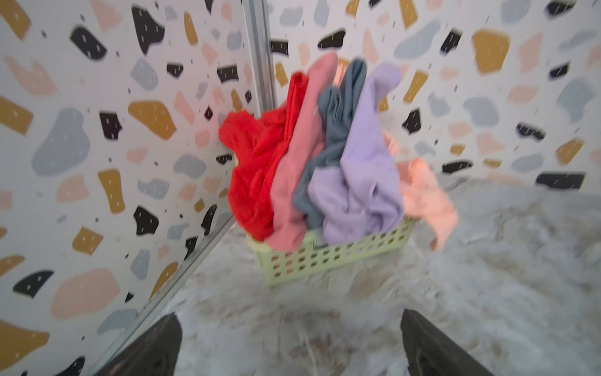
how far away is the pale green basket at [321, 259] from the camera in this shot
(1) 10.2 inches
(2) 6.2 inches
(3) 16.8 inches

(1) 10.2 inches

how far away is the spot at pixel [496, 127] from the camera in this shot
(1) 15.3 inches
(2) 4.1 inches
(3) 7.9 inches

(1) 15.3 inches

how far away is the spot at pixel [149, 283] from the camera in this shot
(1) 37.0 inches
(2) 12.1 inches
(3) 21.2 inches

(2) 12.1 inches

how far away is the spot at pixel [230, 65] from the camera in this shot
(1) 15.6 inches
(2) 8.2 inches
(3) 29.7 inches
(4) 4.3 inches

(1) 15.6 inches

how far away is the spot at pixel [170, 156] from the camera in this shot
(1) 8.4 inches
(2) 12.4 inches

(2) 12.4 inches

